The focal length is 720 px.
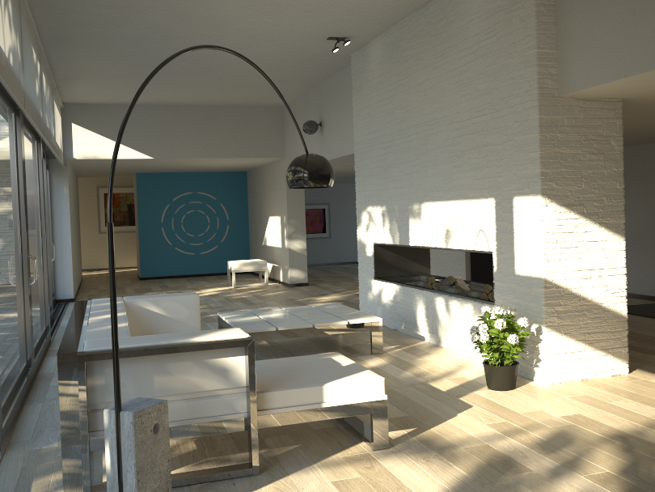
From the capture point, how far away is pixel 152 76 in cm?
300

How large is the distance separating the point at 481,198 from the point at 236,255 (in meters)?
10.4

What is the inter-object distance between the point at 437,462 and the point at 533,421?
864 mm

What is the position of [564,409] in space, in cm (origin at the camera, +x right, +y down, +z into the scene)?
(141, 97, 423)

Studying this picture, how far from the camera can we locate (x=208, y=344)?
330 cm

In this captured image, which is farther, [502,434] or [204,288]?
[204,288]

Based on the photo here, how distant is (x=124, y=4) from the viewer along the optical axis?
6124 mm

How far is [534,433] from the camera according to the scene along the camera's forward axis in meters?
3.82

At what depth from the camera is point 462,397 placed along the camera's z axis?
4.61 meters

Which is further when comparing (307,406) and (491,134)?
(491,134)

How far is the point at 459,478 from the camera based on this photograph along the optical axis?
323cm

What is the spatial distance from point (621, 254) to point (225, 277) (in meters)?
10.7

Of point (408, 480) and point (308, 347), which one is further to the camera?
point (308, 347)

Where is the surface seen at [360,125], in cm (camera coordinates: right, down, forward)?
(37, -136, 808)

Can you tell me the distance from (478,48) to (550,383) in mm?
2562

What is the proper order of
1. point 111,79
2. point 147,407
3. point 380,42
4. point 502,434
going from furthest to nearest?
point 111,79 > point 380,42 > point 502,434 > point 147,407

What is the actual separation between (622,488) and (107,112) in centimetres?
1001

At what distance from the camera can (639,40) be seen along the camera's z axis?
13.2 ft

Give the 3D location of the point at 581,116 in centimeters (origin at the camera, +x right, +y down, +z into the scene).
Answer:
(175, -89, 486)

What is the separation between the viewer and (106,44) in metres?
7.48

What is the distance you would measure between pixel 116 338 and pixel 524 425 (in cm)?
232

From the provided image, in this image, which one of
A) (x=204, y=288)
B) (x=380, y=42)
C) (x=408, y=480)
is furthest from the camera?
(x=204, y=288)

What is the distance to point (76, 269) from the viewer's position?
41.7 feet
